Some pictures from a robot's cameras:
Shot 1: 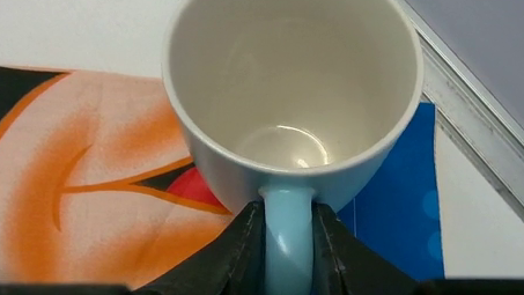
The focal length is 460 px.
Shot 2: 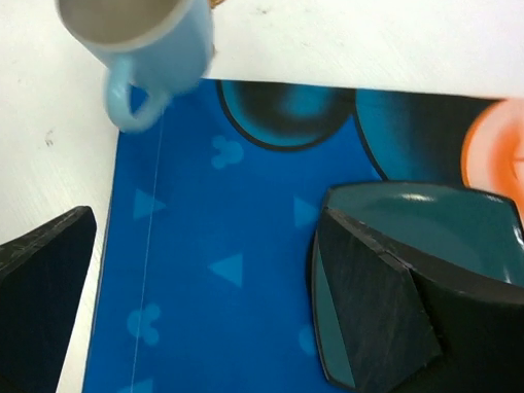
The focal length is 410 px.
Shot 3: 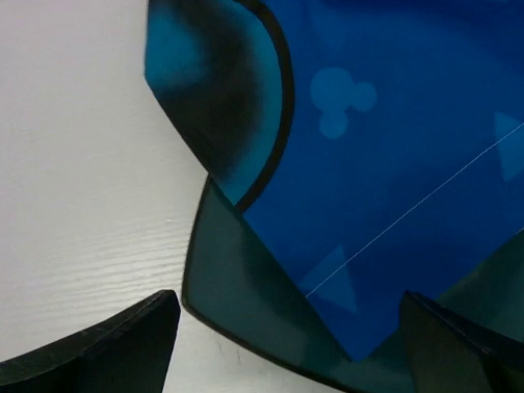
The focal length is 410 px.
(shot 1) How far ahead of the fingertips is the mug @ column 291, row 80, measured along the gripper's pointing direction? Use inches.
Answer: 2.5 inches.
